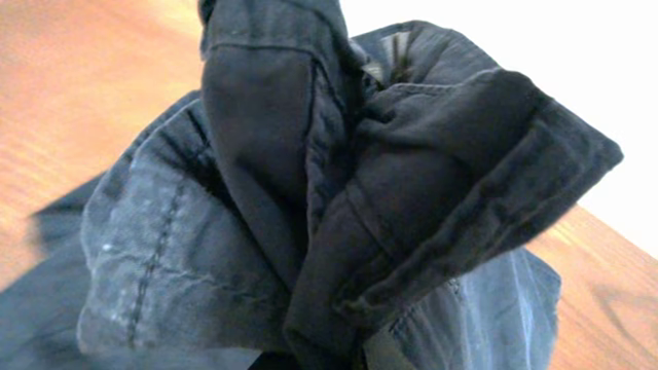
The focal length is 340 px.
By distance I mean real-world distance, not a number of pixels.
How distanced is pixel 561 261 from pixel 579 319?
0.206ft

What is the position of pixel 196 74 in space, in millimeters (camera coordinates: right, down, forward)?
(-137, -113, 338)

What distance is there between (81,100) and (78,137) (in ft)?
0.123

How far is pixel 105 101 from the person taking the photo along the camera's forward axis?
0.992 ft

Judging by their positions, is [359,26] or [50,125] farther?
[359,26]

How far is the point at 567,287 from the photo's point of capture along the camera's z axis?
37.4 centimetres

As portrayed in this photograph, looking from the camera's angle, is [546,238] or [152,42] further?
[546,238]

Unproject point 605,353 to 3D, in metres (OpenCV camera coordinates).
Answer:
(0.297, 0.182, 0.359)

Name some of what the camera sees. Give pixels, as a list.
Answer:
- garment (339, 195)

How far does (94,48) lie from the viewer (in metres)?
0.317

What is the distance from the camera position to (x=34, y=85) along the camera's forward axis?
290 mm

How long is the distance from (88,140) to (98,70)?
0.242ft

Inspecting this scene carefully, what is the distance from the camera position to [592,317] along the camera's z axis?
370 mm

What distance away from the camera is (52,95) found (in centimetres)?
29.2

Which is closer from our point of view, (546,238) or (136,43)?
(136,43)

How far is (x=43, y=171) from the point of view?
269mm

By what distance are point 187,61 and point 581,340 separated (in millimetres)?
511

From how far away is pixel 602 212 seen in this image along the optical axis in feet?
1.316
